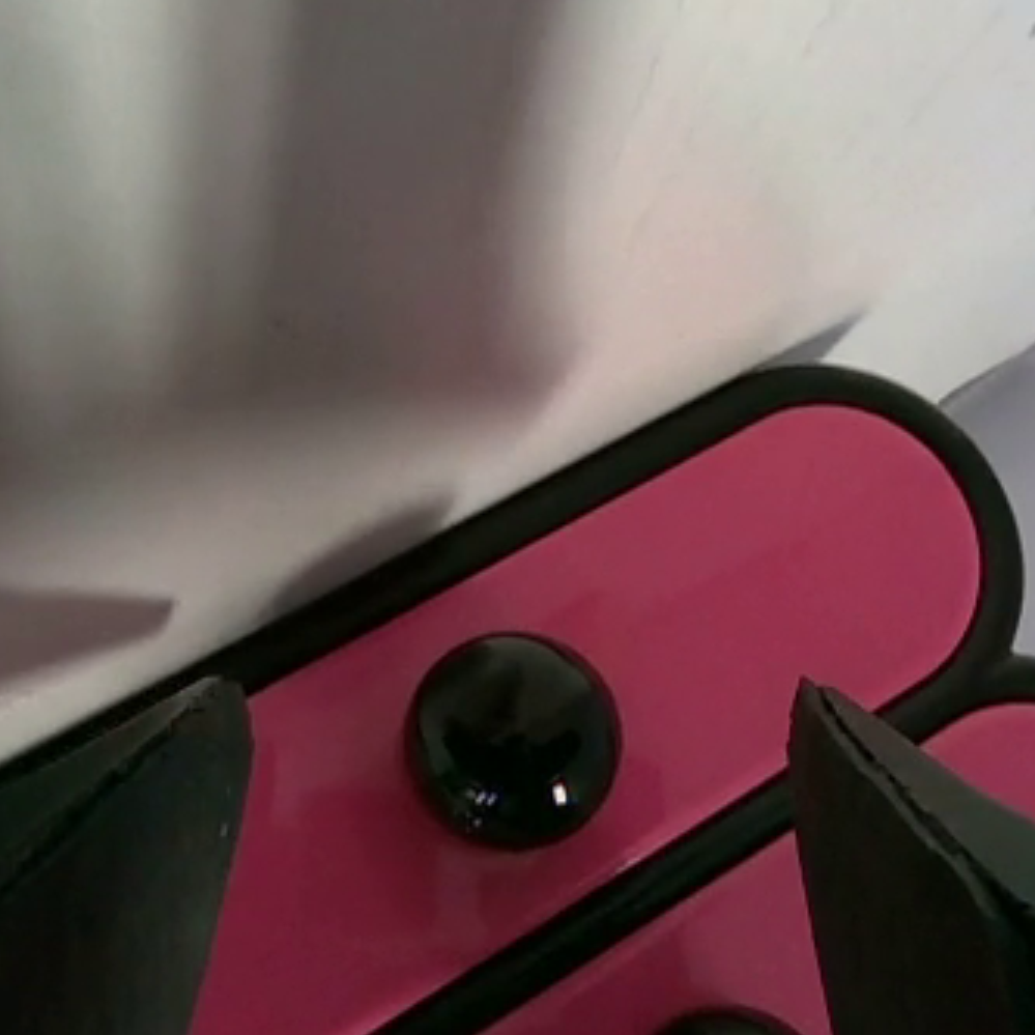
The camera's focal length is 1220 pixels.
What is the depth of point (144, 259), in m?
0.073
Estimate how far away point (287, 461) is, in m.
0.121
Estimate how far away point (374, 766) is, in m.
0.178
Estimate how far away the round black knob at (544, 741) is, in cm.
16.7
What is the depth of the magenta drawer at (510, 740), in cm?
18.1
